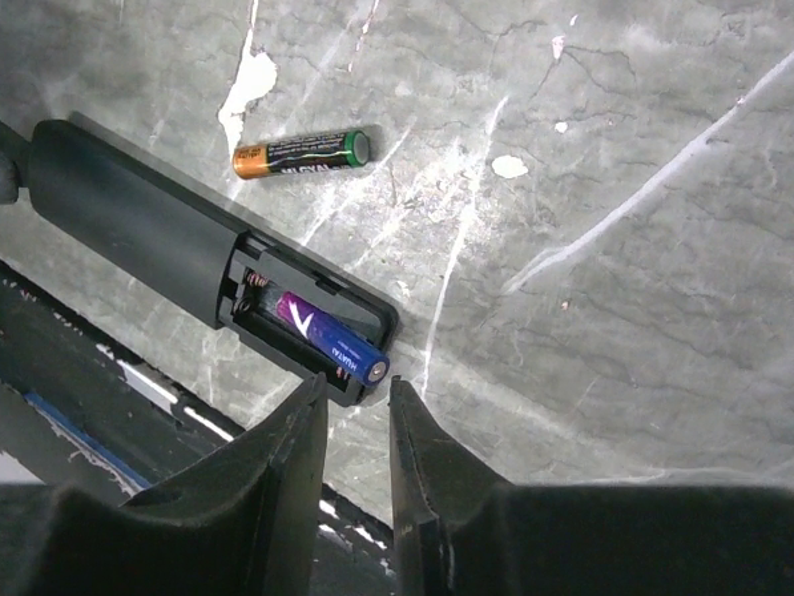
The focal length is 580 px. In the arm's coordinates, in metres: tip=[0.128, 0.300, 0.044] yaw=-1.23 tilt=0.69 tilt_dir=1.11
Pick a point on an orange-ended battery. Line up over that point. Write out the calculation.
Orange-ended battery: at (331, 152)
Going straight down, the gripper lands at: (414, 342)
Error right in the image ≈ -0.020 m
Error up in the image ≈ 0.056 m
Image right, in the arm's axes = (cos(yaw), sin(yaw)) = (cos(-1.23), sin(-1.23)) = (0.334, -0.942)
Image up, in the arm's axes = (-sin(yaw), cos(yaw)) = (0.942, 0.334)
Move = error right × image right + error up × image up = -0.020 × (0.334, -0.942) + 0.056 × (0.942, 0.334) = (0.046, 0.038) m
Target = tip + move = (0.128, 0.300) + (0.046, 0.038) = (0.174, 0.338) m
Distance to move = √(0.046² + 0.038²) = 0.060 m
Lined up before moving (within 0.02 m)? 0.060 ≥ 0.02, so no
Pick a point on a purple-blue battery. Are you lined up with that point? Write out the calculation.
Purple-blue battery: at (315, 325)
Going straight down, the gripper lands at: (414, 342)
Error right in the image ≈ -0.026 m
Error up in the image ≈ 0.006 m
Image right, in the arm's axes = (cos(yaw), sin(yaw)) = (cos(-1.23), sin(-1.23)) = (0.334, -0.942)
Image up, in the arm's axes = (-sin(yaw), cos(yaw)) = (0.942, 0.334)
Move = error right × image right + error up × image up = -0.026 × (0.334, -0.942) + 0.006 × (0.942, 0.334) = (-0.003, 0.026) m
Target = tip + move = (0.128, 0.300) + (-0.003, 0.026) = (0.125, 0.326) m
Distance to move = √((-0.003)² + 0.026²) = 0.026 m
Lined up (within 0.02 m)? 0.026 ≥ 0.02, so no
